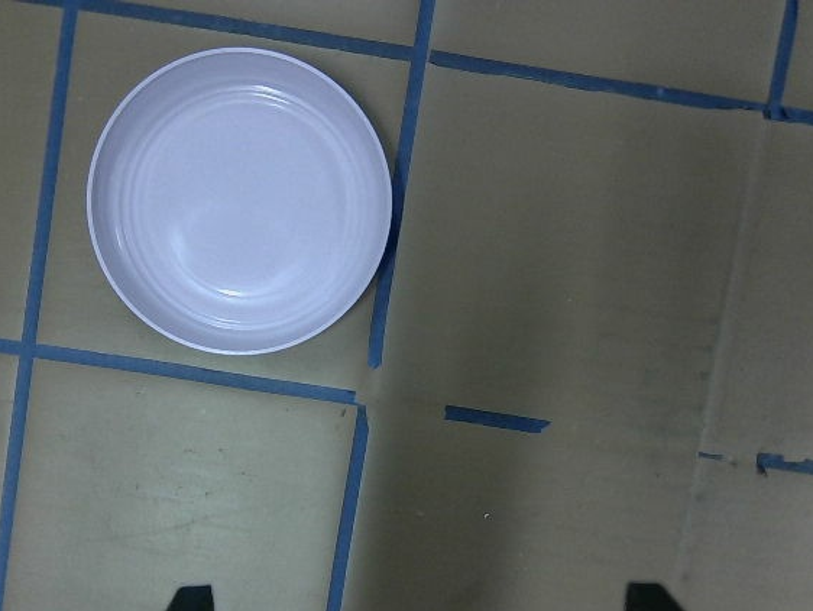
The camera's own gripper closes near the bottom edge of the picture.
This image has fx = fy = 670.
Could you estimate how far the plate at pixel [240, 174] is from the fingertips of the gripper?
36.1 cm
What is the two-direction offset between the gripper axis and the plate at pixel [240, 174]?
left 10.2 cm, up 14.5 cm
